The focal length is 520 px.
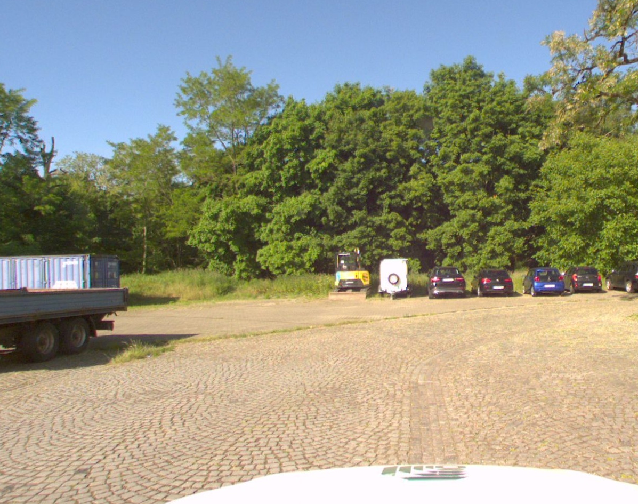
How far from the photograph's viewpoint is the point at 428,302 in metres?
23.3

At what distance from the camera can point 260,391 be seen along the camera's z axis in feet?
22.7

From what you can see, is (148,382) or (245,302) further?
(245,302)

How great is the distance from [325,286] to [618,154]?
20.6 meters

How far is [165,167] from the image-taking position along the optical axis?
4754cm

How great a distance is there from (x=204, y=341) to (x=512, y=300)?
1493 centimetres

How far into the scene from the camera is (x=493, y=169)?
42.3 meters

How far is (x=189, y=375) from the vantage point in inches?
334

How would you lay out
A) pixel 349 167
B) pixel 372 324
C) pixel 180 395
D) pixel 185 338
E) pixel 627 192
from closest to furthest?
pixel 180 395 < pixel 185 338 < pixel 372 324 < pixel 627 192 < pixel 349 167

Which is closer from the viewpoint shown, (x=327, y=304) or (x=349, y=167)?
(x=327, y=304)

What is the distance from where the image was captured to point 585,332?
10.4 metres

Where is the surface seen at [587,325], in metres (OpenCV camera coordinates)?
(6.95, 1.87, 12.29)

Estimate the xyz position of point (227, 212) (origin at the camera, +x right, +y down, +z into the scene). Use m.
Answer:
(-6.20, -2.81, 39.61)

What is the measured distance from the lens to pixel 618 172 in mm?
29280

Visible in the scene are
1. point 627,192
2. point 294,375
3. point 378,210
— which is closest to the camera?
point 294,375

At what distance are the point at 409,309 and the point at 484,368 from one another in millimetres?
12580

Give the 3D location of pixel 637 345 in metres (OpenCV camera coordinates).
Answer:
(5.48, 1.59, 7.99)

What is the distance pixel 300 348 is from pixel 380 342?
5.51ft

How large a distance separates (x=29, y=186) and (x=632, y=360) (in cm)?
3993

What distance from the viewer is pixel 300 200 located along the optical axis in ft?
128

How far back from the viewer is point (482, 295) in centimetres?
2522

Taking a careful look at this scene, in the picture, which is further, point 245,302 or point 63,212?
point 63,212

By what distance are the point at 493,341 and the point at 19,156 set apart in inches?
1647
